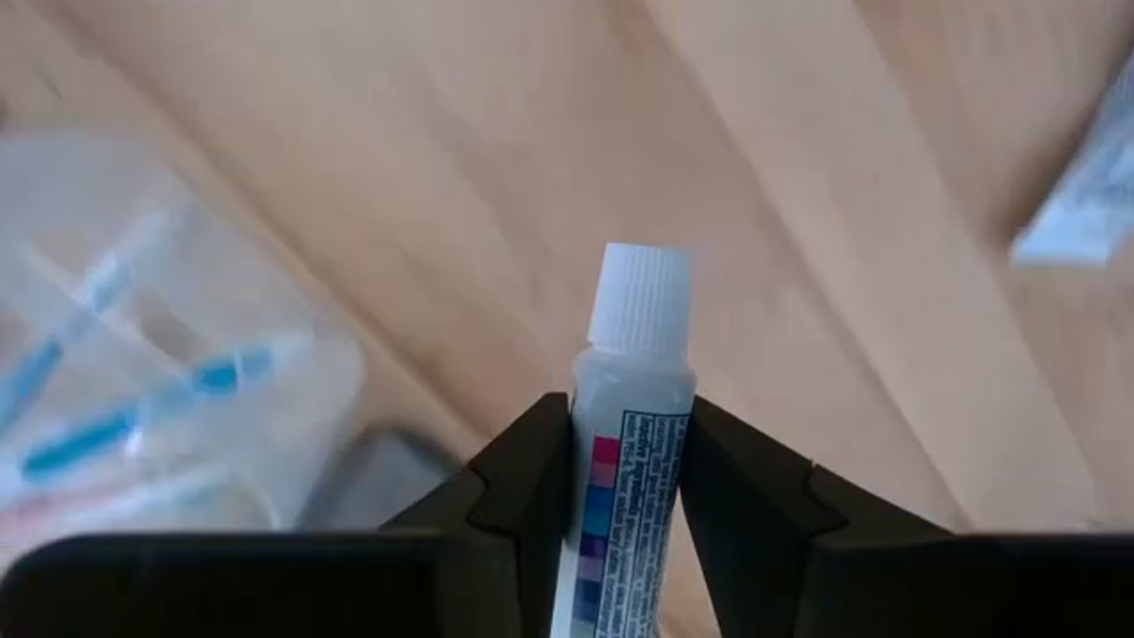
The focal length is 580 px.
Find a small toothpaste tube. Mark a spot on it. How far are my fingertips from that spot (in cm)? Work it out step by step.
Where the fingertips would meet: at (624, 424), depth ≈ 11.0 cm
Small toothpaste tube: at (635, 380), depth ≈ 9.1 cm
Ahead = object depth - fingertip depth = 9.1 - 11.0 = -1.9 cm
Right of the fingertips ≈ 0.0 cm
Down from the fingertips ≈ -1.0 cm
Distance = sqrt(ahead^2 + right^2 + down^2) = sqrt((-1.9)^2 + 0.0^2 + (-1.0)^2) = 2.1 cm
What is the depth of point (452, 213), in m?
0.19
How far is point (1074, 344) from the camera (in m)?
0.19
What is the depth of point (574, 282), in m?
0.19
